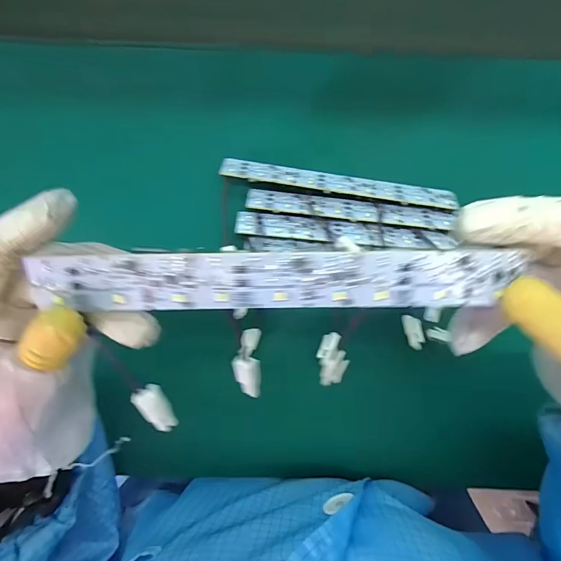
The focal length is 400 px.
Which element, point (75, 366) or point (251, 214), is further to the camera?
point (251, 214)

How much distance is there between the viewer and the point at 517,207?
0.15 m

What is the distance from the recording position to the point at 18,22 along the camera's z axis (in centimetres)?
67.1

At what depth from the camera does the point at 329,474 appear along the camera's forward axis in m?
0.32

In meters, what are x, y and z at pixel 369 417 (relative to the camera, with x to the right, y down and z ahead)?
(0.075, 0.115, 0.336)

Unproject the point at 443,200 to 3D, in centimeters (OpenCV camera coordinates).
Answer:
(13.3, -6.6, 32.6)

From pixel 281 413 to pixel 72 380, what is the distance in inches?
7.13

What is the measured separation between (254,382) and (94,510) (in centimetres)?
17.2

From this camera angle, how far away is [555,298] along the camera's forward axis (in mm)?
151

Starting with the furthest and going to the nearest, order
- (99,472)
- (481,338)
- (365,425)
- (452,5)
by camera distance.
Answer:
(452,5) > (365,425) > (99,472) > (481,338)

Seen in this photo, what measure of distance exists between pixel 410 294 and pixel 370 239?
6.54 inches

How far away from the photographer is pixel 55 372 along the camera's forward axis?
0.17m

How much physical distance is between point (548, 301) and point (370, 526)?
0.494ft

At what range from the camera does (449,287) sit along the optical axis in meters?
0.16

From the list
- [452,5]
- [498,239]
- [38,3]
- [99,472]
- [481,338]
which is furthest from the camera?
[38,3]

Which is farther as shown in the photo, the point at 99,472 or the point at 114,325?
the point at 99,472

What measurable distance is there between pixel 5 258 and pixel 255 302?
0.10 m

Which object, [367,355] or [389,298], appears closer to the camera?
[389,298]

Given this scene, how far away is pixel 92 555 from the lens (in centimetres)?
27.8

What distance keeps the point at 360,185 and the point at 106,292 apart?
0.771ft

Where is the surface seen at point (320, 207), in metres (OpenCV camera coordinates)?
(0.033, -0.061, 0.330)

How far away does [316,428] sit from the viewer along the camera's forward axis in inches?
12.94

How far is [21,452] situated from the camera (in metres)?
0.19
